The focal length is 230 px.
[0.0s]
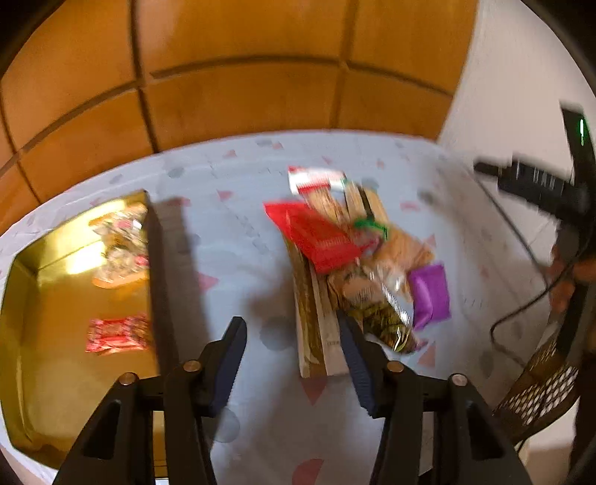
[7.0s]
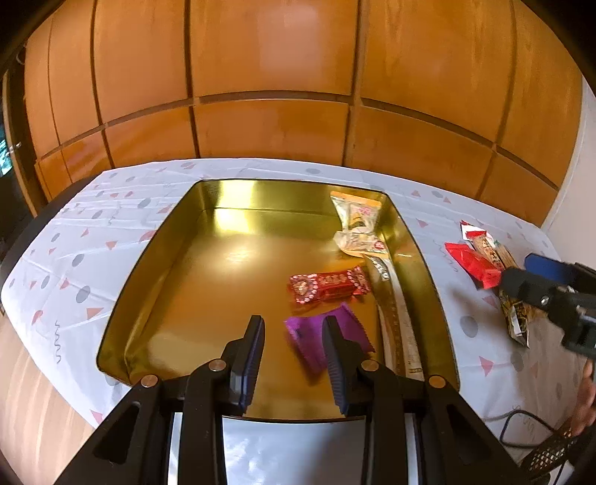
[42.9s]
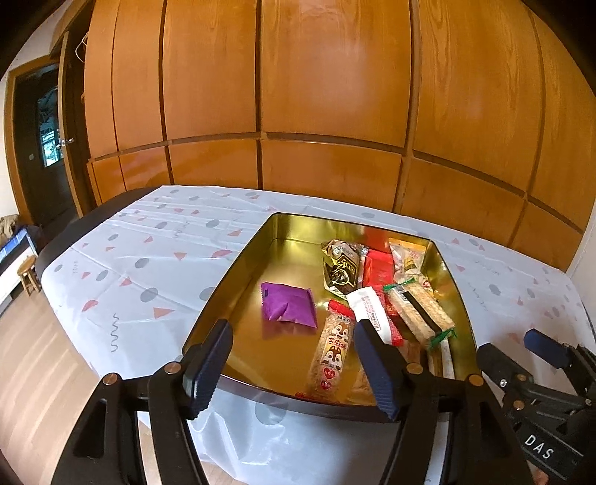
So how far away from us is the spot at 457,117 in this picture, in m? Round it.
0.35 m from the camera.
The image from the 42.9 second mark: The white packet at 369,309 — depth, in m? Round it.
The white packet at 369,309 sits about 0.23 m away.
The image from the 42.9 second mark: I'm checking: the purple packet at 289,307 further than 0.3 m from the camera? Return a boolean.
False
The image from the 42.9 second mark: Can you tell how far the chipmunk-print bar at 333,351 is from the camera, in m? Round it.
Roughly 0.20 m.
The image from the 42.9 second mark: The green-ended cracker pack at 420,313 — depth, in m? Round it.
I'd estimate 0.22 m.
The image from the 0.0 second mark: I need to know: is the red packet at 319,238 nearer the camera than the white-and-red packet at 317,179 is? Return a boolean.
True
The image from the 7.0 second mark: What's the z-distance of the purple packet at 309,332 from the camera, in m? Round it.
About 0.18 m from the camera.
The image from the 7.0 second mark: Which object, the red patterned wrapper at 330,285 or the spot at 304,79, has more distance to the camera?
The spot at 304,79 sits farther back.
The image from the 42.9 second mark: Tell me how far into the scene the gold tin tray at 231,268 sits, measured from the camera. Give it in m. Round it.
The depth is 0.25 m.
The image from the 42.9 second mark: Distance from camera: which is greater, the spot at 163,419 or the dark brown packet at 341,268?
The dark brown packet at 341,268 is further away.
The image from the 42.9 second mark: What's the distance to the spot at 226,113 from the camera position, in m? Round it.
Looks like 0.53 m.
